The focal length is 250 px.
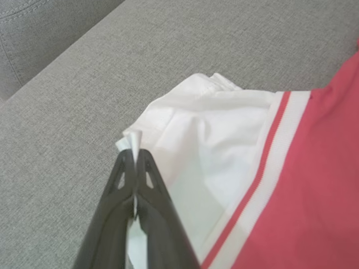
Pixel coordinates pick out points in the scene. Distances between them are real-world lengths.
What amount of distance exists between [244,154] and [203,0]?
5.63 inches

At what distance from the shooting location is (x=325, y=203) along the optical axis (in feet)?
0.47

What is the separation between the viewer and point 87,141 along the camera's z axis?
16.0 cm

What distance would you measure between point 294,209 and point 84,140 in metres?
0.13

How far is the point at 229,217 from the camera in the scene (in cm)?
14.1

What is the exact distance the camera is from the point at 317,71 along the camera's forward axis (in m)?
0.19

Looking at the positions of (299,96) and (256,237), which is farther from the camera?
(299,96)

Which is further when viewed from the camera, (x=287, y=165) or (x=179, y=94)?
(x=179, y=94)

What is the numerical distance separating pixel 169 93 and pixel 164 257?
0.417 feet

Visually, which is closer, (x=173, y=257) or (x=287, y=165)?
(x=173, y=257)

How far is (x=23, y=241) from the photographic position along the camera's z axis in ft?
0.44

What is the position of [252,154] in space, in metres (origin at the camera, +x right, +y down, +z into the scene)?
(0.042, 0.012, 0.152)

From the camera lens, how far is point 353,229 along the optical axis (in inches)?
5.47

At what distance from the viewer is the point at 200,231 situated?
13.8 cm

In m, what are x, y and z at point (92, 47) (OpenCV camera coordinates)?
(-0.075, -0.076, 0.203)

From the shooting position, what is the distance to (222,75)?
0.605 ft

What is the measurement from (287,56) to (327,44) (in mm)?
34

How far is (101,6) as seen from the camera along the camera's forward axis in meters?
0.31

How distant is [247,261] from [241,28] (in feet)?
0.54

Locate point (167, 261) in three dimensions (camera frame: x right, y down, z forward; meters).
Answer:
(-0.003, 0.032, 0.061)

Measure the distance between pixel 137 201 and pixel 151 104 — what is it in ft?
0.33

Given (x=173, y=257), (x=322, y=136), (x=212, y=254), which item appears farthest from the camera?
(x=322, y=136)

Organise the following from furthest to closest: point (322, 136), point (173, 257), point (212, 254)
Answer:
point (322, 136), point (212, 254), point (173, 257)
